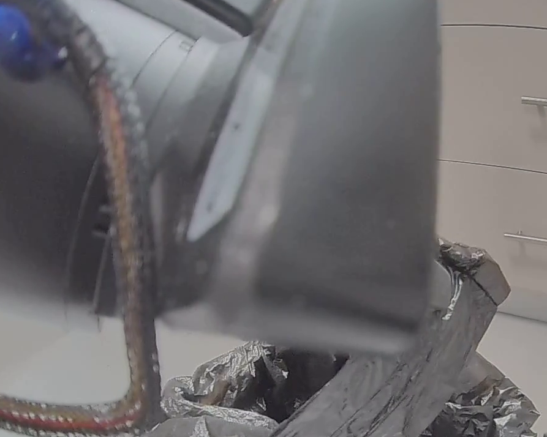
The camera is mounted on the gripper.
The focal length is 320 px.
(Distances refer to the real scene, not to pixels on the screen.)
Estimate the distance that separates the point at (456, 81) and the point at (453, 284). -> 0.464m.
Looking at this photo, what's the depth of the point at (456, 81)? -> 0.438m.
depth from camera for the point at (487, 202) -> 0.459m.
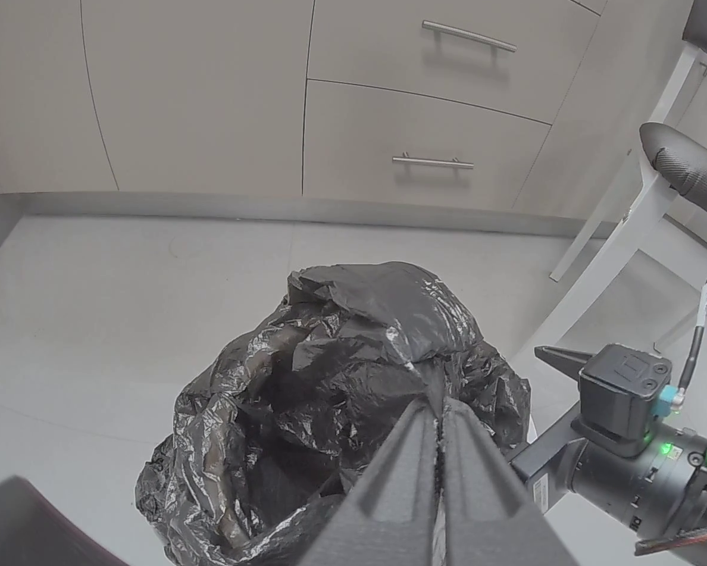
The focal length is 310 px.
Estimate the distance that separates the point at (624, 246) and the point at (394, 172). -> 0.417m.
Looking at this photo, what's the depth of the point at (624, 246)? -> 0.209m.
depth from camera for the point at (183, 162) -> 0.509m.
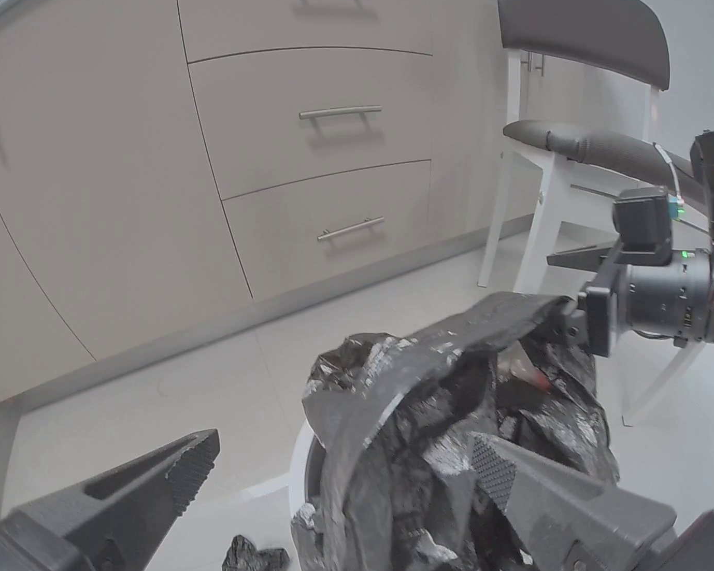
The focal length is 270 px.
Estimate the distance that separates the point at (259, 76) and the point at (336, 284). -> 0.498m.
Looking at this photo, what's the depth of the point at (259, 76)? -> 0.338m.
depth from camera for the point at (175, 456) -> 0.060m.
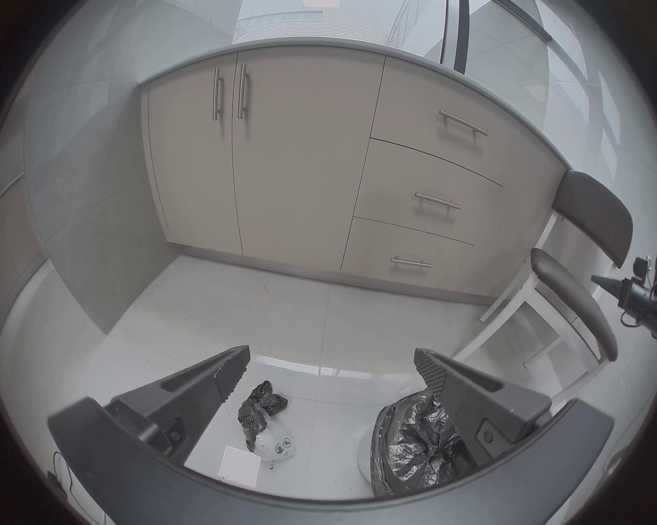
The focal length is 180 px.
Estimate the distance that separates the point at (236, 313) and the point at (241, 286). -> 0.136m.
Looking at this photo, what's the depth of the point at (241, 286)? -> 0.670m.
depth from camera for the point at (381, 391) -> 0.425m.
